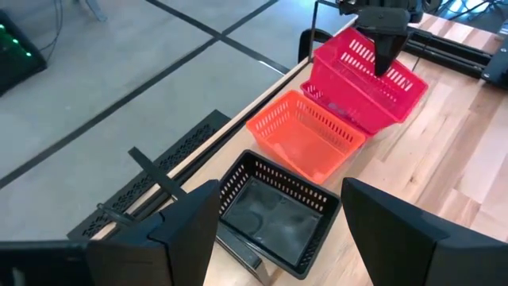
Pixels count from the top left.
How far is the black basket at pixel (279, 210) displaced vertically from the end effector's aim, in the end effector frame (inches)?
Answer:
6.9 inches down
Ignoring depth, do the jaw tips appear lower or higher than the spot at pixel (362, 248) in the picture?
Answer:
higher
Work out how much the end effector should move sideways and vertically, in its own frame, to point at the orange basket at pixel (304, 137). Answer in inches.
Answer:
3.0 inches right / 3.6 inches down
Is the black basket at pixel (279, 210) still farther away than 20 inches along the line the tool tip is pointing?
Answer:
no
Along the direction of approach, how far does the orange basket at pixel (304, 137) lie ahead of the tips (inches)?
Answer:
13.9 inches
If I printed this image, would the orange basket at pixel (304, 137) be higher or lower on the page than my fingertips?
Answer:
higher
